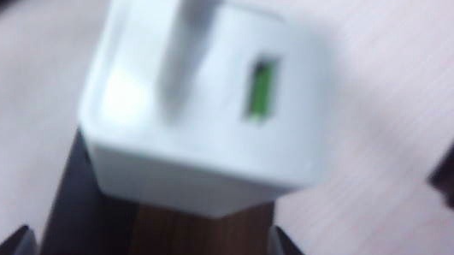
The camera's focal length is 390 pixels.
Input: Next, the distance between the small glossy white charger block at [211, 161] and the green-lit port at [264, 74]. Measure in cm. Round it. Just the number.
Output: 2
